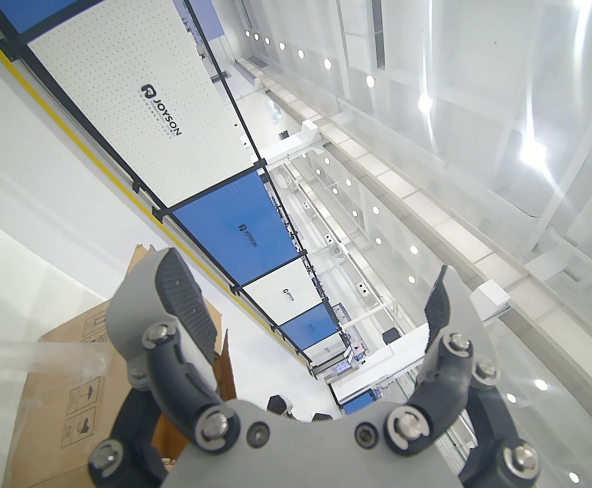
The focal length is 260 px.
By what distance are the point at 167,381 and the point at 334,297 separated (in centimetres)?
712.0

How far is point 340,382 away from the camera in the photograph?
19.635 ft

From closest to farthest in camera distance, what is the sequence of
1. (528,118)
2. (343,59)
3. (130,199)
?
(130,199) < (528,118) < (343,59)

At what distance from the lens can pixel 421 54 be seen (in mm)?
4281

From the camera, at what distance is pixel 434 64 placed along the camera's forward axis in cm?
420.3

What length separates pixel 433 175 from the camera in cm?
552.6

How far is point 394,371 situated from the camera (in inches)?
212.68

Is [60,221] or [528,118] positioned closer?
[60,221]

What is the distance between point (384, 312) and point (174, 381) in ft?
24.72

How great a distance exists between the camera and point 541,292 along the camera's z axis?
4.06 meters

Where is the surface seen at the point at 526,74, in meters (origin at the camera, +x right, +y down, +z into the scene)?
(3.158, -2.351, 3.158)

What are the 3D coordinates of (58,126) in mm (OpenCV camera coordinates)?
(-1664, -821, 1806)

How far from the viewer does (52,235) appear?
1.30m

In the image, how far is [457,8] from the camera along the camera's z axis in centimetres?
343.5

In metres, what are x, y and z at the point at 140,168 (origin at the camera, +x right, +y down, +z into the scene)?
(-1.371, -0.664, 2.317)

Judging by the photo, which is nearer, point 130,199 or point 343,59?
point 130,199

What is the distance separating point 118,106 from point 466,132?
17.008ft

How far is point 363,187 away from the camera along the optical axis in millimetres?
7123

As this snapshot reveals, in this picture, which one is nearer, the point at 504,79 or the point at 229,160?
the point at 229,160

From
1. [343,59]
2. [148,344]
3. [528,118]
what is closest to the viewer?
[148,344]

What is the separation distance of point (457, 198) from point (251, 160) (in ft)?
15.45

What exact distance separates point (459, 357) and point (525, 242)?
6.04 meters

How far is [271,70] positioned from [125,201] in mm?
8423
